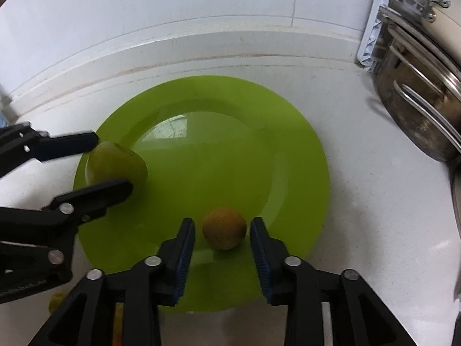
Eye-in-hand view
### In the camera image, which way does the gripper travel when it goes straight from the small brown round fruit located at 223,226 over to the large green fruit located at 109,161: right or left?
left

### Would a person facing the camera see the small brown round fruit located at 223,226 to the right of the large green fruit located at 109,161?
no

